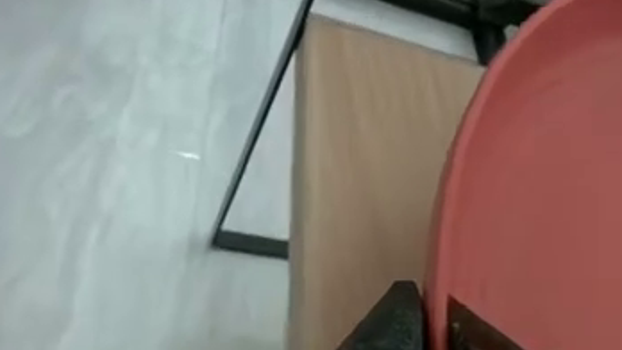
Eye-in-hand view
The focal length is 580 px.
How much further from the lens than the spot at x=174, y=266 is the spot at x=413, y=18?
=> 18.2 centimeters
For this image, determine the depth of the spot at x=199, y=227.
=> 29.0 centimeters
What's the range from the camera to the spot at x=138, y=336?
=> 25.0 centimeters
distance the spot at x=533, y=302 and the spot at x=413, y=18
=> 36.8 centimeters
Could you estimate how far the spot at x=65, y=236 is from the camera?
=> 26.6 centimeters
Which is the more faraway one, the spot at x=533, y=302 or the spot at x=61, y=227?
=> the spot at x=61, y=227
